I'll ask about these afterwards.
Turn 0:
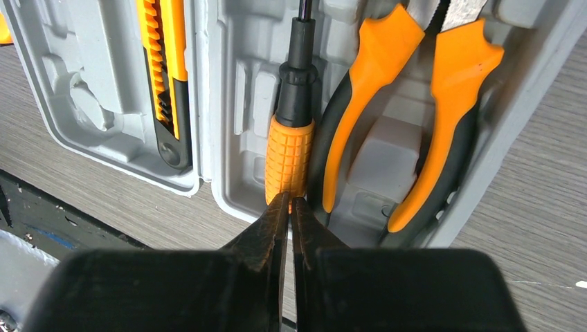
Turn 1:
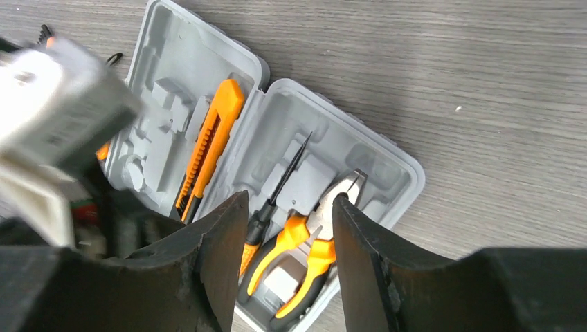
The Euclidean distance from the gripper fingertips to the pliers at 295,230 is eight centimetres.
